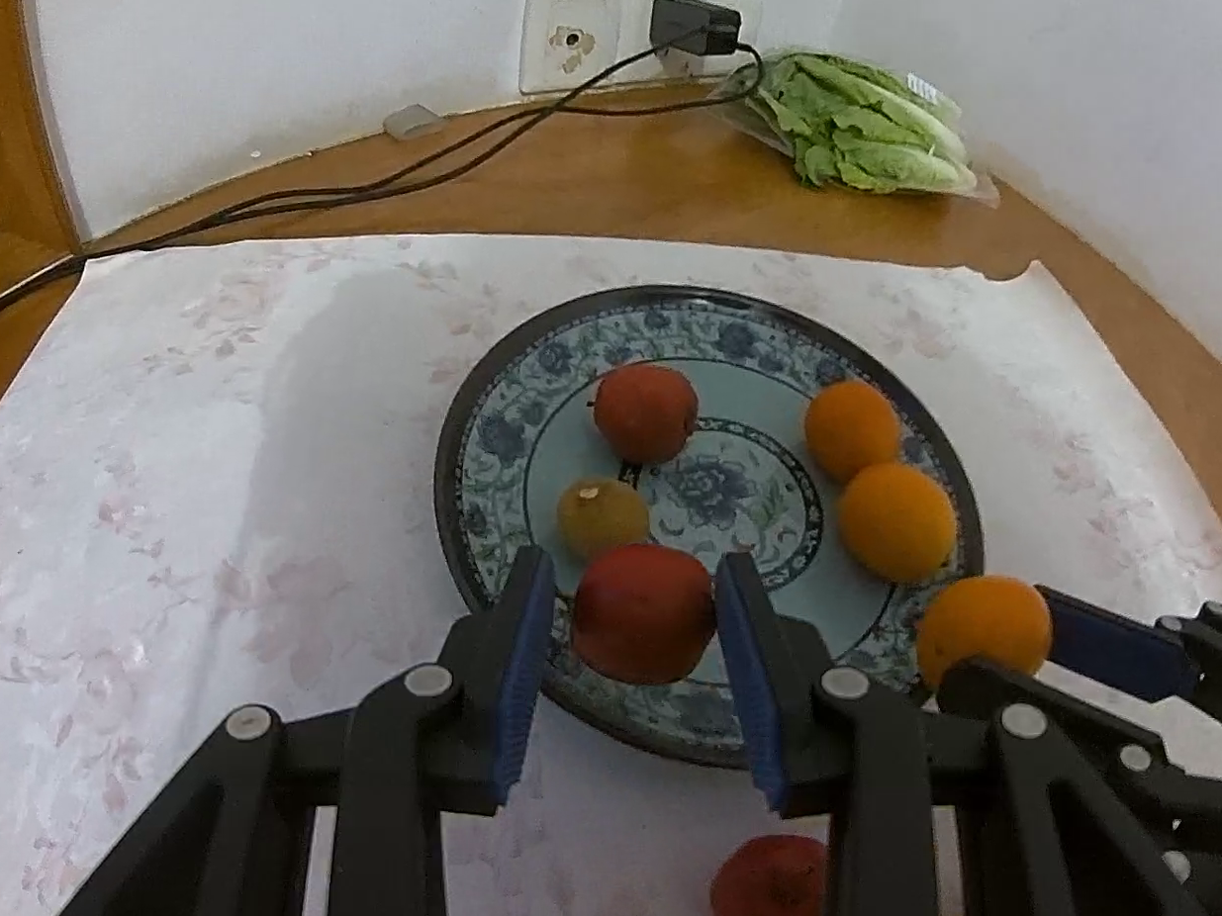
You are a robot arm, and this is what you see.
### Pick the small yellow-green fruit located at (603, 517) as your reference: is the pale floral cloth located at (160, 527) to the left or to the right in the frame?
left

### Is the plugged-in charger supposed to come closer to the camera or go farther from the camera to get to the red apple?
closer

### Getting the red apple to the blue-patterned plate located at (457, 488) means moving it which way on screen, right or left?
left

